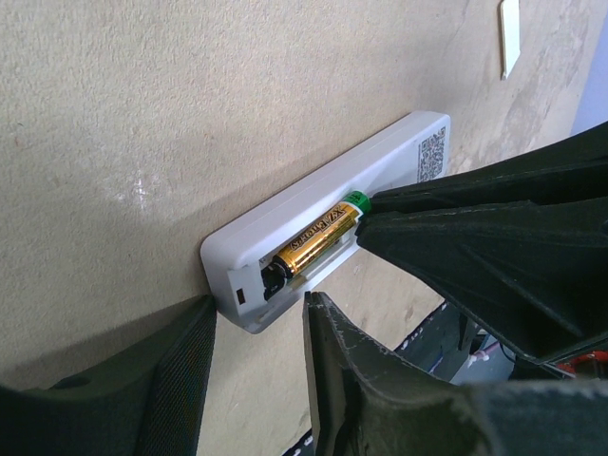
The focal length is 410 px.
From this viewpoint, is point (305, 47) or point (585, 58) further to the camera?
point (585, 58)

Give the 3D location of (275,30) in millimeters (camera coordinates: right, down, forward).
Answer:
(-9, -66, 136)

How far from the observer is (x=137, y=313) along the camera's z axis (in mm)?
126

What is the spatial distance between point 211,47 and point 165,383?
93 millimetres

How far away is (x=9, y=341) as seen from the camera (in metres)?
0.099

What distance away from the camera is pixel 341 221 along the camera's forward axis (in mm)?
157

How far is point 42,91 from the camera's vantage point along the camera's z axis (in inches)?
3.52

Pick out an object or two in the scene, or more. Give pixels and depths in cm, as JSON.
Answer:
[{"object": "white remote control", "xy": [372, 161], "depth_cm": 17.2}, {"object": "small flat white cover strip", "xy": [508, 36], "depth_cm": 29.1}]

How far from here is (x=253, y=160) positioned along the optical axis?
145 millimetres

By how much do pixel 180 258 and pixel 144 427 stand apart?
0.241ft

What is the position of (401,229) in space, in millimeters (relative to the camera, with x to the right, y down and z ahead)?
(34, 1, 145)

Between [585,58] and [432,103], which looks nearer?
[432,103]

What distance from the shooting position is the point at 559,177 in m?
0.135

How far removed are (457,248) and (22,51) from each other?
13.5 cm

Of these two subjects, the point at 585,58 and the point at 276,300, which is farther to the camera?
the point at 585,58

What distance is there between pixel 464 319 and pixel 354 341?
13.95 inches

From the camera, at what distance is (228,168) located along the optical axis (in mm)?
138

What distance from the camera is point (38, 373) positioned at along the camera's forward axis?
108mm
